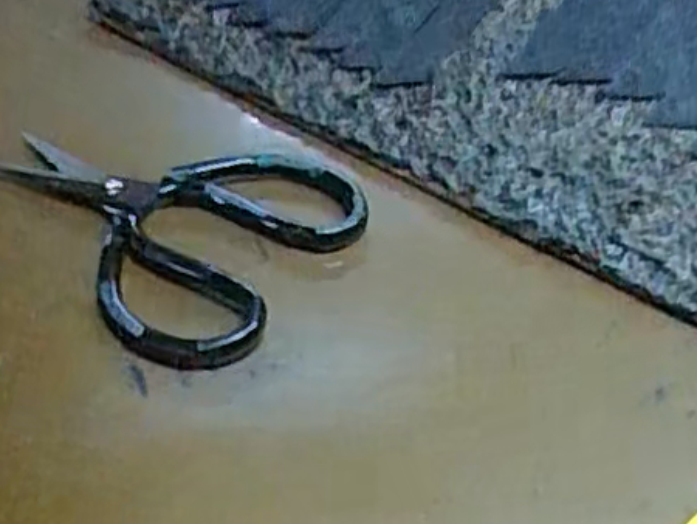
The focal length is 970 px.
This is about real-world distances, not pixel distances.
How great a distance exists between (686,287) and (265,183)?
198 mm

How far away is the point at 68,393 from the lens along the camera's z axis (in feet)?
1.253

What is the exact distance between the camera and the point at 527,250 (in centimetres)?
43.3

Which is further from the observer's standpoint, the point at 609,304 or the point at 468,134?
the point at 468,134

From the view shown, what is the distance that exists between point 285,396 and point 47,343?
0.353 feet

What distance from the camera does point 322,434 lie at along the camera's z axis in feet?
1.188

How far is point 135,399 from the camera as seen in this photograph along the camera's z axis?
376 mm

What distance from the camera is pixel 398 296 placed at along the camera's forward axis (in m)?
0.412

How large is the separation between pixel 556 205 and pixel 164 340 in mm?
183

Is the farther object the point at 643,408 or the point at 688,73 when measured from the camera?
the point at 688,73

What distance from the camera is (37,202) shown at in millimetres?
469

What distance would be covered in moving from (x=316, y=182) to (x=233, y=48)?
12.0cm

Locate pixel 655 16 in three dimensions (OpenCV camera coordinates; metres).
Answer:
(0.151, -0.120, 0.480)

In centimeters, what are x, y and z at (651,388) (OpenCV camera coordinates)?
(11.7, 4.9, 37.6)

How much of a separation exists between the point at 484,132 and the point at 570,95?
0.044m

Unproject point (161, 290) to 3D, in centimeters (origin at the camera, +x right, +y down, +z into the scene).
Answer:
(-7.9, 1.2, 41.4)

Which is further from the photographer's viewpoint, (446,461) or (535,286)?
(535,286)

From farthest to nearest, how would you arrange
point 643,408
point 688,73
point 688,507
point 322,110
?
point 322,110 → point 688,73 → point 643,408 → point 688,507

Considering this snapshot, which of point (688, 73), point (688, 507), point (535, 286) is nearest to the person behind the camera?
point (688, 507)

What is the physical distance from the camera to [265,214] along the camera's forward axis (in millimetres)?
453

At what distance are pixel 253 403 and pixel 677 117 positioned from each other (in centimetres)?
23.5

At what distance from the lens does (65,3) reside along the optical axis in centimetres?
61.5

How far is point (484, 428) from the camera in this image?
359 millimetres
